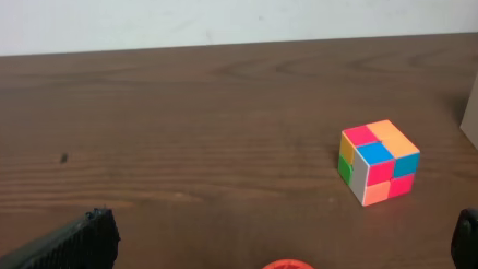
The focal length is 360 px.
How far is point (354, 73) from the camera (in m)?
0.515
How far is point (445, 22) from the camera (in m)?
0.621
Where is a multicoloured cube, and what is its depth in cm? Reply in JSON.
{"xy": [379, 155], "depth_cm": 29.1}
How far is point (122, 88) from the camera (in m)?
0.495
